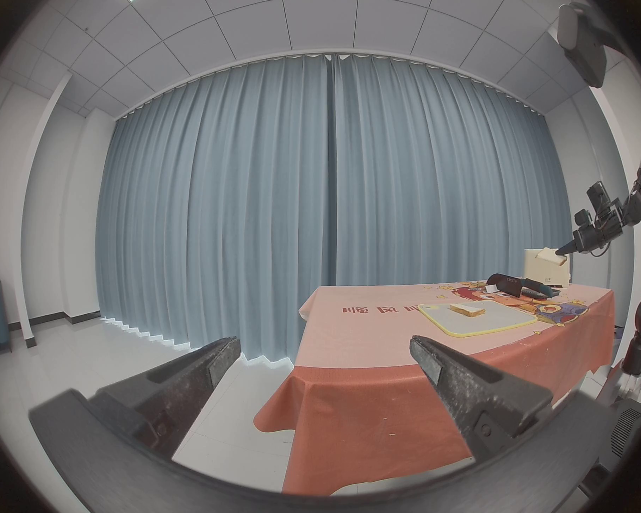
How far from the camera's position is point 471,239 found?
1243 millimetres

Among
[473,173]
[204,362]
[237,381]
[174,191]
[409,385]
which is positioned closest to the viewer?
[204,362]

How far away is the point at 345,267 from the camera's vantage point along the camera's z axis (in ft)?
4.140

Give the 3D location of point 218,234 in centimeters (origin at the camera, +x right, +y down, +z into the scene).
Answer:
(-79.1, -16.6, 132.2)

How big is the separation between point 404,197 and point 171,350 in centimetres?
240.1

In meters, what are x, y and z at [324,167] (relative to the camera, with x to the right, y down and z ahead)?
(0.032, -0.633, 1.235)

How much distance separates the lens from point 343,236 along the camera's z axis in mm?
1247

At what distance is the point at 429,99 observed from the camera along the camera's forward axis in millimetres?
1214

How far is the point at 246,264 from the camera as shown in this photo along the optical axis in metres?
1.328

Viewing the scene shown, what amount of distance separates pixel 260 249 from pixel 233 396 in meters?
1.024

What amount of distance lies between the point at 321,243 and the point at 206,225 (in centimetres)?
94.3

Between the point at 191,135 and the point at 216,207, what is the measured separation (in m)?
0.836

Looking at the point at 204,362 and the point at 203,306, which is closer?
the point at 204,362

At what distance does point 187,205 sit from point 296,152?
3.312ft

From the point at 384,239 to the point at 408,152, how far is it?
72.6cm

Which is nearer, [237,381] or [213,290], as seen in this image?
[237,381]

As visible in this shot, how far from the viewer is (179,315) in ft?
4.584

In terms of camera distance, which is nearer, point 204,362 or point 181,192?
point 204,362

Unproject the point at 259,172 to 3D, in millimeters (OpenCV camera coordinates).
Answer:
(-473, -645, 1302)

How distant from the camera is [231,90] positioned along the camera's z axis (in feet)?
4.209

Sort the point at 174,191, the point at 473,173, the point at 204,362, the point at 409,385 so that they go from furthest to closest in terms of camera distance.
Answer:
1. the point at 174,191
2. the point at 473,173
3. the point at 409,385
4. the point at 204,362

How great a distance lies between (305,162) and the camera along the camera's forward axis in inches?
49.51

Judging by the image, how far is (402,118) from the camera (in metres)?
1.229
